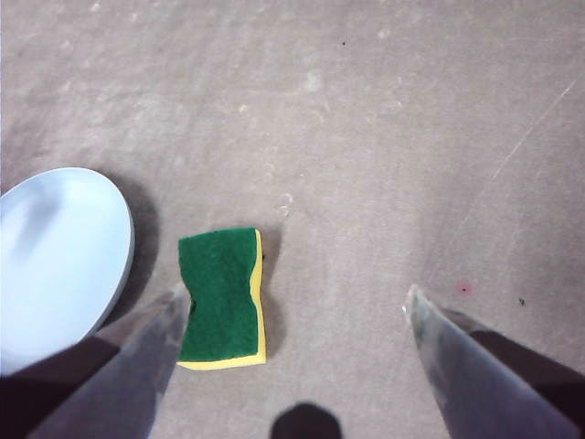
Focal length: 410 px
| d(the point at (213, 304), the cloth near (223, 297)) | 0.009 meters |
| the cloth near (223, 297) z distance from camera | 0.303 meters |
| Distance (the point at (515, 287), the point at (506, 387)) | 0.234 meters |
| nearest to cam (the point at (213, 304)|the point at (152, 296)) | the point at (213, 304) |
| distance the point at (384, 53) to the point at (382, 405) | 0.319 meters |
